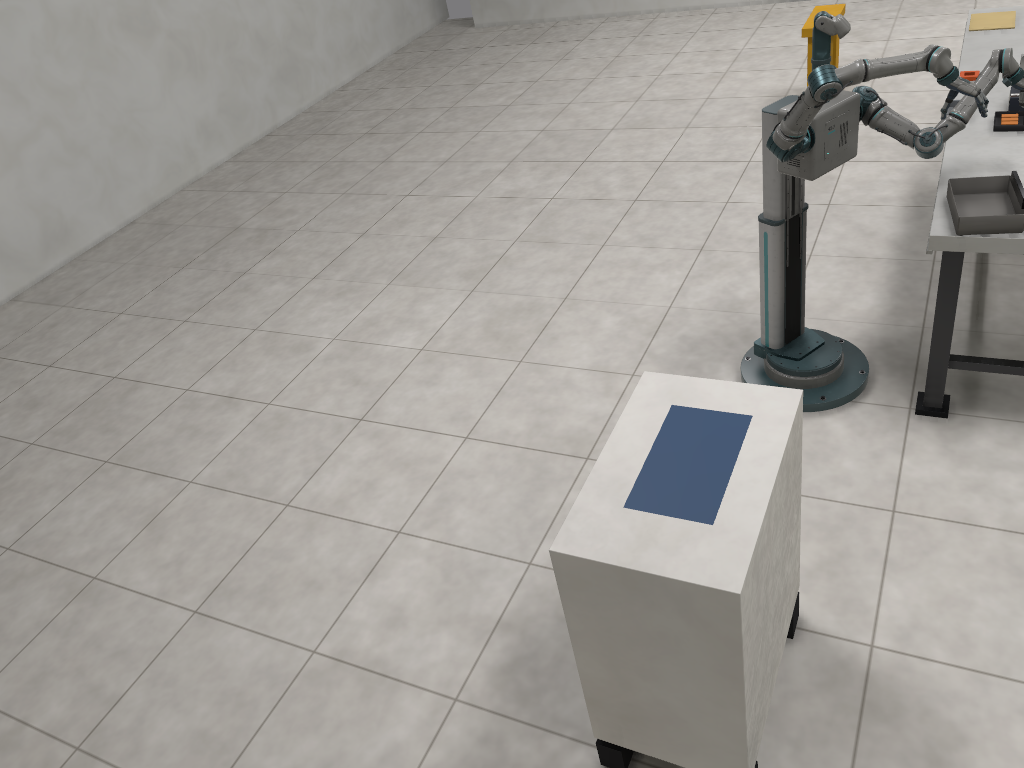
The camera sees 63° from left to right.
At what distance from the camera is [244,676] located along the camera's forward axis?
2.99 metres

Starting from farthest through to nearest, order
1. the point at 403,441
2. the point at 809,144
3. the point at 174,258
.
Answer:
1. the point at 174,258
2. the point at 403,441
3. the point at 809,144

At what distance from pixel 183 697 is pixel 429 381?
1.86 metres

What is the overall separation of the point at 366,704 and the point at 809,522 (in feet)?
5.57

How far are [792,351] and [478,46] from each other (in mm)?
6911

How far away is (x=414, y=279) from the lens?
517.0cm

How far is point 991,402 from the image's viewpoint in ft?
11.07

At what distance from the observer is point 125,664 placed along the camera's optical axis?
10.316 feet

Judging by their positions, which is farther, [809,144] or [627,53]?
[627,53]

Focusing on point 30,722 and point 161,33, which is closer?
point 30,722

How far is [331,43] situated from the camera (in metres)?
8.83

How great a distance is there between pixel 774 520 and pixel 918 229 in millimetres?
3163

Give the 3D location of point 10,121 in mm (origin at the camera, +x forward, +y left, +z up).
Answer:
(5969, 3586, 1877)

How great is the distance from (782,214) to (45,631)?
3.39m

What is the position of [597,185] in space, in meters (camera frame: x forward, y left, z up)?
(5.759, -0.590, 1.369)

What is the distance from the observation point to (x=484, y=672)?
110.87 inches

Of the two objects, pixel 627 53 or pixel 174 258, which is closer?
pixel 174 258

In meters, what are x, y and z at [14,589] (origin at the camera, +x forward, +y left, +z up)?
(3.598, 2.144, -0.886)

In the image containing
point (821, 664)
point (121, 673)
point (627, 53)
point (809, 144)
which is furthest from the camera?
point (627, 53)

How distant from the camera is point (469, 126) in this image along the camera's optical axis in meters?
7.23

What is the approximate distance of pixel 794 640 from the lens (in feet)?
8.82

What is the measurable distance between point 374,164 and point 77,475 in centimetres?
371.7

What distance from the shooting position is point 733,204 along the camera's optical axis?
515.5 centimetres
